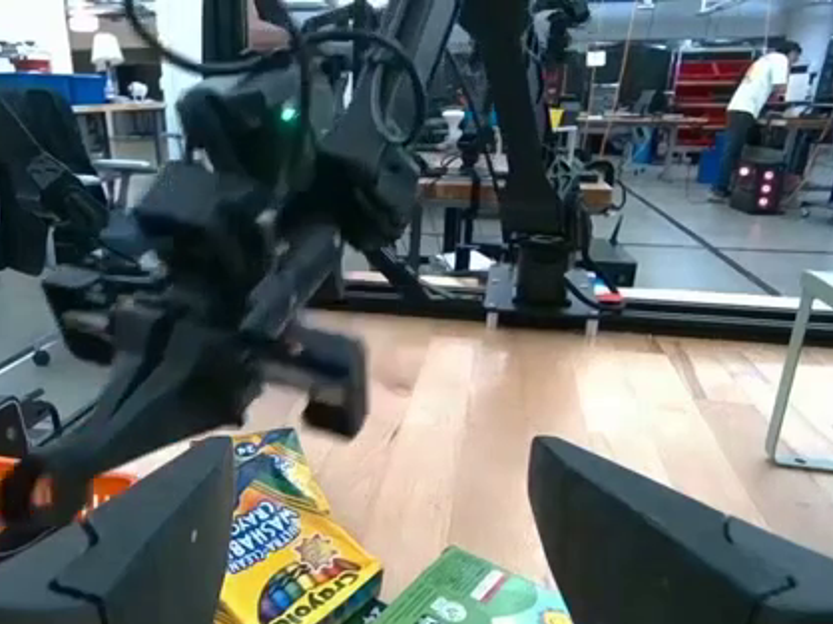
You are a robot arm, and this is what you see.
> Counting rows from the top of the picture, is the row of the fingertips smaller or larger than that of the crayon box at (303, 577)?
smaller
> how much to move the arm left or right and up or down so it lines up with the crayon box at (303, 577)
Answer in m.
0.023 left, 0.147 down
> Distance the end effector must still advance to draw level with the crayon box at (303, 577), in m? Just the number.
0.150
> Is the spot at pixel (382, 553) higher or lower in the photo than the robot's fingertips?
lower
